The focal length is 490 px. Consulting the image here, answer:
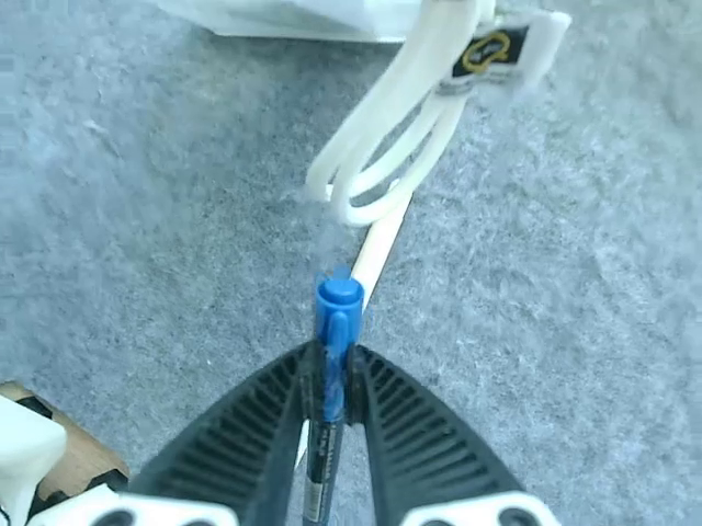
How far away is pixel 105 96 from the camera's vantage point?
25.4cm

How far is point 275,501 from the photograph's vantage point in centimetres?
8.8

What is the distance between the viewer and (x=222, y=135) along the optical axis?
244mm

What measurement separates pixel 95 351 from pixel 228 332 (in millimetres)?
65

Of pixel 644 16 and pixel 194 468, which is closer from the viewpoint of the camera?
pixel 194 468

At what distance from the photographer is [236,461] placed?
87mm

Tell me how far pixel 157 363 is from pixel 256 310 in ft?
0.17

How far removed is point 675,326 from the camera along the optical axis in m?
0.21

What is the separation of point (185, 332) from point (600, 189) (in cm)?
20.2

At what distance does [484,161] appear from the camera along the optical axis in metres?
0.23

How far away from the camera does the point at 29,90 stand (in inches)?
10.34

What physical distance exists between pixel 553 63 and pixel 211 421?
221 mm

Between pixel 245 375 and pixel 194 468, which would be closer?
pixel 194 468

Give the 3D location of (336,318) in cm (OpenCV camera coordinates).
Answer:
(-0.6, 1.3, 11.8)

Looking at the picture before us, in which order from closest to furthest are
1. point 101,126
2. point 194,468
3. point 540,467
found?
point 194,468 → point 540,467 → point 101,126

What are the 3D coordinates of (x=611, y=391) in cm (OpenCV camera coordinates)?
(10.7, 5.5, 21.3)

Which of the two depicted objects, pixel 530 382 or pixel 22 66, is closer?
pixel 530 382

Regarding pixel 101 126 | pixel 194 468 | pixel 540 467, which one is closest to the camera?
pixel 194 468

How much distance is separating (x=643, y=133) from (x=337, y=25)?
0.15 meters

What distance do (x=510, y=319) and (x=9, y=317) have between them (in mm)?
240

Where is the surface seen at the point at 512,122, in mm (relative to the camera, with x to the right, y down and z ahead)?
(70, -66, 232)

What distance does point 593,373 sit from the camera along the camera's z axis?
21.5 cm

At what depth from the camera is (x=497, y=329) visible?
0.725 ft
